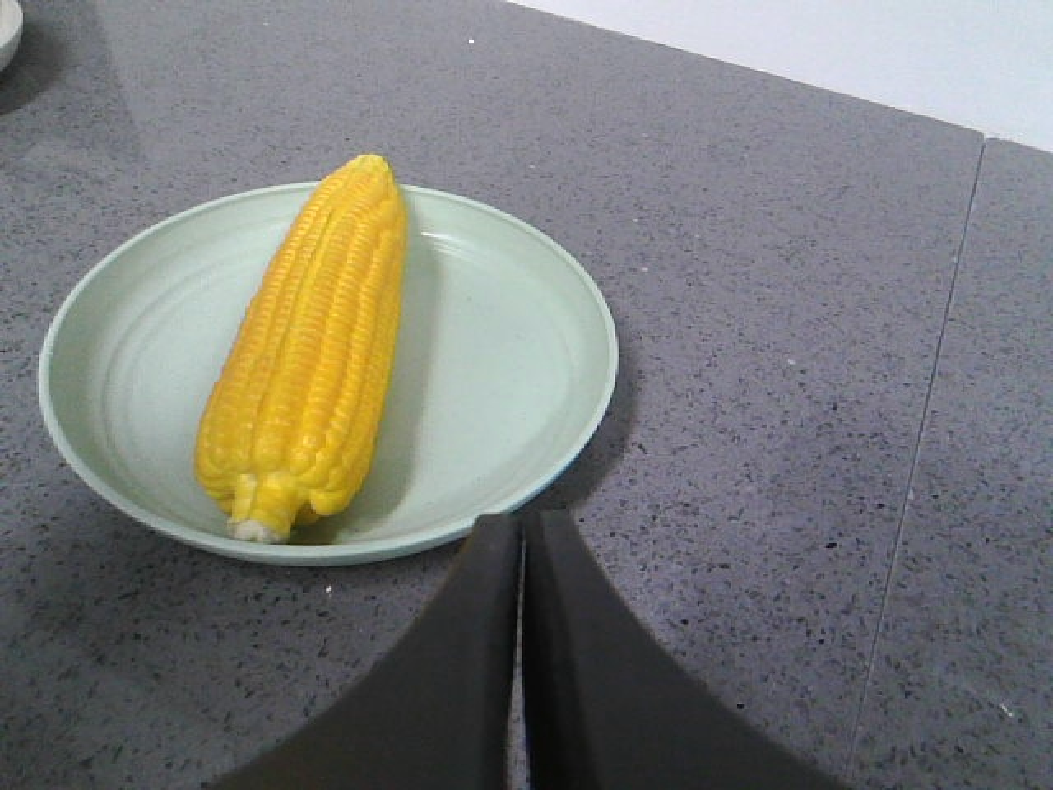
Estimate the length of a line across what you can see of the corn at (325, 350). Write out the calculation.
Actual span ≈ 4.8 cm
Endpoints: (238, 332), (391, 365)
Span in the image = √((391 − 238)² + (365 − 332)²) = 157 px
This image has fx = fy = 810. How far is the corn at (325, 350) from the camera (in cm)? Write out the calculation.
Distance from the camera = focal length × actual span ÷ span in the image = 810 × 4.8 ÷ 157 = 24.8 cm
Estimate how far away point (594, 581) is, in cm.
9.6
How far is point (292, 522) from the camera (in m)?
0.227
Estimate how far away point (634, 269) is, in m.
0.354
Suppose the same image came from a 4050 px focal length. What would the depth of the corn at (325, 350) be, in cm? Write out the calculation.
Distance from the camera = focal length × actual span ÷ span in the image = 4050 × 4.8 ÷ 157 = 123.8 cm
